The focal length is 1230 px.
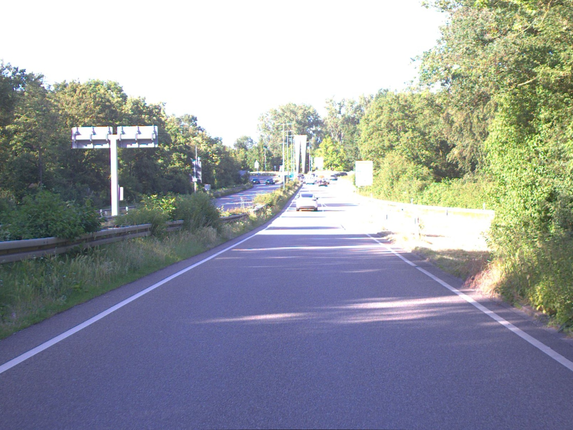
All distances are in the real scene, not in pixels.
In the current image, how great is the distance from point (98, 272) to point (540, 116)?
19.3m

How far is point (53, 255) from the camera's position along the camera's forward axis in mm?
19415

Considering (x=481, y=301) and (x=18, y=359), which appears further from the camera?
(x=481, y=301)

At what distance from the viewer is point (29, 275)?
56.4ft

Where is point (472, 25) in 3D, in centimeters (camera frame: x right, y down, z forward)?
(450, -454, 2955)

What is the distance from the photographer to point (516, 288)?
18.2 m

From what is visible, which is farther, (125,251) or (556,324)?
(125,251)

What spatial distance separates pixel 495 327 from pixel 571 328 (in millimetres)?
1287

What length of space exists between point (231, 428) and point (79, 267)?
38.8ft

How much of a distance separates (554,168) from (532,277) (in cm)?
1869

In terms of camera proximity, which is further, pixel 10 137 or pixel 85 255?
pixel 10 137

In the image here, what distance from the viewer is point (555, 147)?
30604 mm

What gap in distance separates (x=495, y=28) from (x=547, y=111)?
6.53 m

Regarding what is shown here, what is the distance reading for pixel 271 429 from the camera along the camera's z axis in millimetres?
8306

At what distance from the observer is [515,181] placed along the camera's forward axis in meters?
35.8

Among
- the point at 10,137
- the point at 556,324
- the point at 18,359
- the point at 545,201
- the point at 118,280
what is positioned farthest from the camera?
the point at 10,137

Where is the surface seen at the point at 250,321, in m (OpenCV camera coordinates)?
(-0.46, 1.34, 15.44)

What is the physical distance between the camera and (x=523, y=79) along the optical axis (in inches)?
1317

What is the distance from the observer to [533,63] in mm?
34353

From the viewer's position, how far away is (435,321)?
15701mm

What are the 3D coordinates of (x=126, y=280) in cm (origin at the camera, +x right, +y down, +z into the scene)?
(-280, 114, 2158)

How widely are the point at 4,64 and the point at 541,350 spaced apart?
46.0 m

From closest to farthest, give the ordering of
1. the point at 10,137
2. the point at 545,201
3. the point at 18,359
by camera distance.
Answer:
1. the point at 18,359
2. the point at 545,201
3. the point at 10,137
